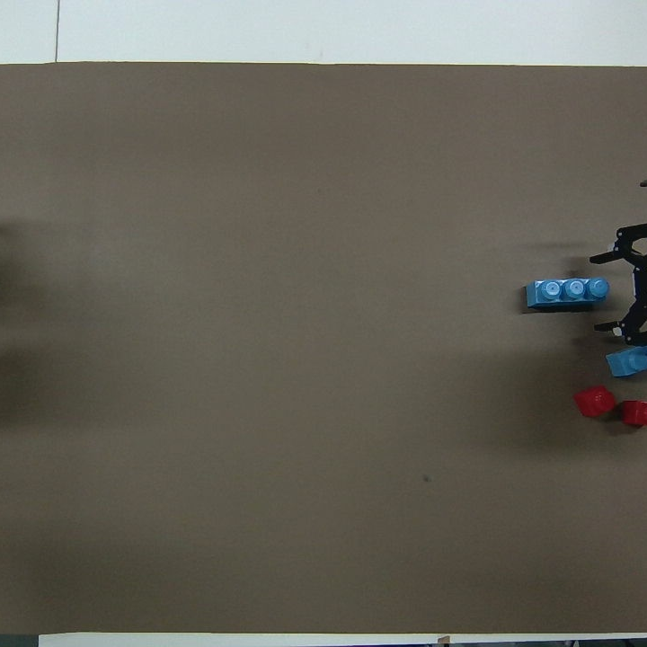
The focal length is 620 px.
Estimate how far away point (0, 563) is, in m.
0.812
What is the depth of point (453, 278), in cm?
87.0
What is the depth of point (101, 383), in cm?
84.8
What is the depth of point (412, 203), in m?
0.879
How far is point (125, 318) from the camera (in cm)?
86.1
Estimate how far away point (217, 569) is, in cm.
82.0
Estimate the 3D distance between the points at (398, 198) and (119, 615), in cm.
68.4
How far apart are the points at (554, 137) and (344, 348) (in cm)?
43.0
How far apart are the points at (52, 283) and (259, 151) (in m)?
0.346
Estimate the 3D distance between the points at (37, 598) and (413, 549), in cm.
50.1
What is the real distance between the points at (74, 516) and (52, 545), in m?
0.044
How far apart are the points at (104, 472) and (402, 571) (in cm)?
42.3
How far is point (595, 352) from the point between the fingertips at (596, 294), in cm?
8.3
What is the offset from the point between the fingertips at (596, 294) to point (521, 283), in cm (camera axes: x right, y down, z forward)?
-8.7, -1.7, 3.9
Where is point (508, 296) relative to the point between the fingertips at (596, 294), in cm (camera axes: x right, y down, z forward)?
-10.7, 0.2, 3.6
